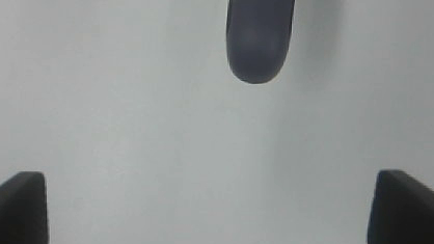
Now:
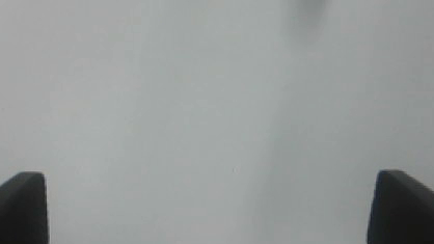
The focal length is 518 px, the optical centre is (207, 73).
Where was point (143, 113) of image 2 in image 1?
[152, 187]
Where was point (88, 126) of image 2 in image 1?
[94, 209]
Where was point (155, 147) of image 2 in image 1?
[170, 224]
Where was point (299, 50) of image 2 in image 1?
[316, 93]
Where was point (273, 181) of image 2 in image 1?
out of view
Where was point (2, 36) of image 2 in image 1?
out of view
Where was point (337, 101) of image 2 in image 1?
[367, 146]
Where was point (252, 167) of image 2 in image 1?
[280, 234]
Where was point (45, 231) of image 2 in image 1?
on the gripper
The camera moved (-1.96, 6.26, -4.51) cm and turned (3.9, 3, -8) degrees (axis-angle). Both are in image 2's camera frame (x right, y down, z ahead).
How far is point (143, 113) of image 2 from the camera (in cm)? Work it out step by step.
Match in image 1: (152, 187)
Lens distortion: small
Corrected for the turn = (152, 187) rotated by (-3.9, -3, 8) degrees = (105, 215)
Parallax in y = 215 - 113 = 102 px
Pixels from centre = 215 - 73 = 142 px
Depth = (focal length * move down - pixels from centre * move ahead) / parallax = (518 * 6.26 - 142 * (-4.51)) / 102 = (3242.68 - (-640.42)) / 102 = 3883.1 / 102 = 38.1 cm
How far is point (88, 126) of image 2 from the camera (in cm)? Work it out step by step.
Match in image 1: (94, 209)
Lens distortion: small
Corrected for the turn = (94, 209) rotated by (-3.9, -3, 8) degrees = (42, 230)
Parallax in y = 230 - 126 = 104 px
Pixels from centre = 230 - 73 = 157 px
Depth = (focal length * move down - pixels from centre * move ahead) / parallax = (518 * 6.26 - 157 * (-4.51)) / 104 = (3242.68 - (-708.07)) / 104 = 3950.75 / 104 = 38.0 cm
